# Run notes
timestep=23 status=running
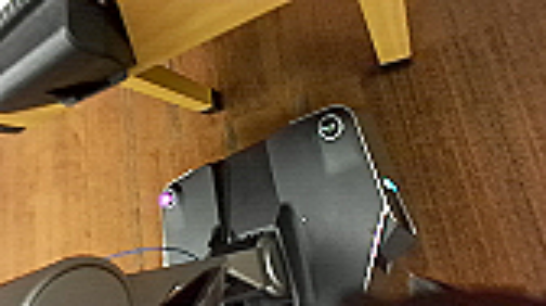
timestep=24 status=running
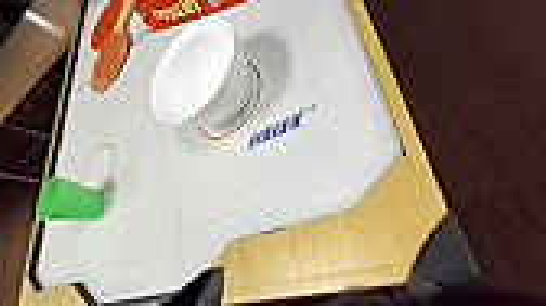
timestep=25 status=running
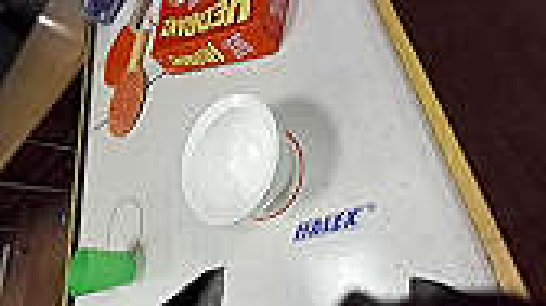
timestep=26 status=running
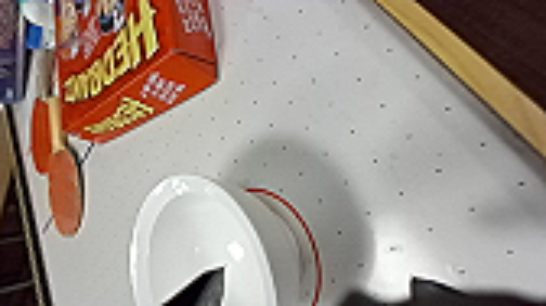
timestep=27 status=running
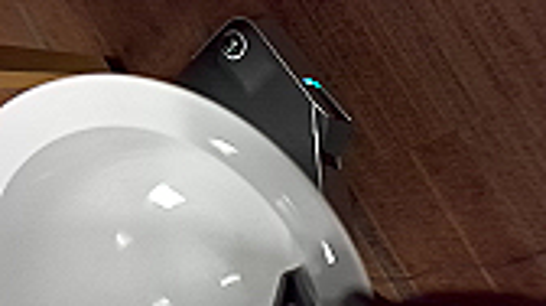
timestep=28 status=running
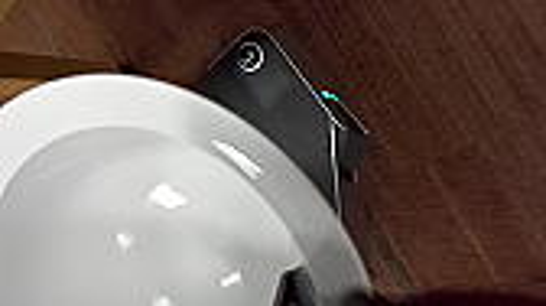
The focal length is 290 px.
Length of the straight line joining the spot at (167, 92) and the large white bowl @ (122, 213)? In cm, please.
The distance is about 8.3 cm.
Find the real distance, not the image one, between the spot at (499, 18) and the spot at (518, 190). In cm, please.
Roughly 39.0 cm in a straight line.
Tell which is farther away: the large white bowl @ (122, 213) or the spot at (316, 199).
The more distant is the large white bowl @ (122, 213).
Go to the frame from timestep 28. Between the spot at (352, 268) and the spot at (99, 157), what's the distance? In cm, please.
Straight line: 13.5 cm.
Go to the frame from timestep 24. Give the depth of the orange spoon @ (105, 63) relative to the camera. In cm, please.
70.2 cm, roughly.
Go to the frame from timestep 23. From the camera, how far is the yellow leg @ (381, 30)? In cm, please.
Maybe 63.6 cm.
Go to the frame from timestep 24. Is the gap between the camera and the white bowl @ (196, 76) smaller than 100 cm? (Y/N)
Y
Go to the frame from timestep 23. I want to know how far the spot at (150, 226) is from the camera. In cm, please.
Its depth is about 133.4 cm.
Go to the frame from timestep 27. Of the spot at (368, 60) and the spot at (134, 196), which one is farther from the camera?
The spot at (368, 60) lies farther out.
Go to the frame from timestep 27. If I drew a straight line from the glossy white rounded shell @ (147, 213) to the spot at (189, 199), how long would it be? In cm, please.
Just about 2.6 cm.
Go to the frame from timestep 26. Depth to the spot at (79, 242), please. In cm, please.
48.4 cm.
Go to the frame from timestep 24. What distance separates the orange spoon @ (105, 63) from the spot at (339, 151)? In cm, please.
Straight line: 65.4 cm.
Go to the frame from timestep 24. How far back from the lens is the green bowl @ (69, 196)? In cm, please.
The green bowl @ (69, 196) sits about 48.2 cm away.
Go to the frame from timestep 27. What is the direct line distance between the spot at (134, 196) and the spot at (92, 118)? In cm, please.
Around 5.1 cm, point to point.
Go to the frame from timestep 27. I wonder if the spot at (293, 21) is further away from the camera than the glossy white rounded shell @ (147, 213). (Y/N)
Y
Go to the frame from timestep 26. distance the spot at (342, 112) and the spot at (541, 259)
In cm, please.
About 12.6 cm apart.
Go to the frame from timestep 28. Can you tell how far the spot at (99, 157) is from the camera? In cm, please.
Somewhere near 15.3 cm.
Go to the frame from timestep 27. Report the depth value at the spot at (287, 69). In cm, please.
It's roughly 53.1 cm from the lens.
